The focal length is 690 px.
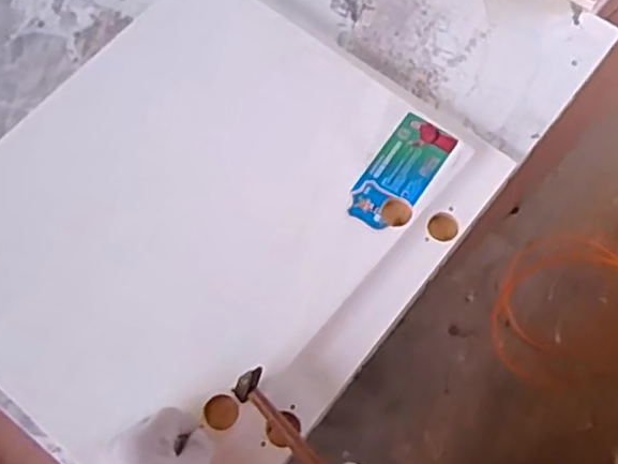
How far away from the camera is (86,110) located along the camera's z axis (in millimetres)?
917

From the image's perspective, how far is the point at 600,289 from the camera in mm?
1579

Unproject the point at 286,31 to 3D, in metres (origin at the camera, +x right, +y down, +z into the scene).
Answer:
(-0.025, -0.262, 0.927)

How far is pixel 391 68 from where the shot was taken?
2.987ft

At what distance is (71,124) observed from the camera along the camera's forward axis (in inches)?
36.01

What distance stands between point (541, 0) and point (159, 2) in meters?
0.52

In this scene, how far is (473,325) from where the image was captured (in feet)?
5.37

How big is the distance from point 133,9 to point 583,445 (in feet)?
4.27

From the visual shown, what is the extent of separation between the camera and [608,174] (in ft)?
5.55

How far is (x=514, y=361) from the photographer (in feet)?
5.28

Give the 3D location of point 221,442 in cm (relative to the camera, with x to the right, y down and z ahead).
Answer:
(-8.8, 21.9, 71.6)

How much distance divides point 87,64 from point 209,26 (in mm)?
164

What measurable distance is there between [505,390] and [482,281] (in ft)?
0.88

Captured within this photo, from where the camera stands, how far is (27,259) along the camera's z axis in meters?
0.91

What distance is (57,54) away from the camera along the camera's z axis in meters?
0.99

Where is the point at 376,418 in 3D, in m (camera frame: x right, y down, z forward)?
(0.156, 0.419, 1.509)

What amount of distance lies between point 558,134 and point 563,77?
2.531 ft

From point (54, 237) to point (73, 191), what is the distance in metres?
0.06
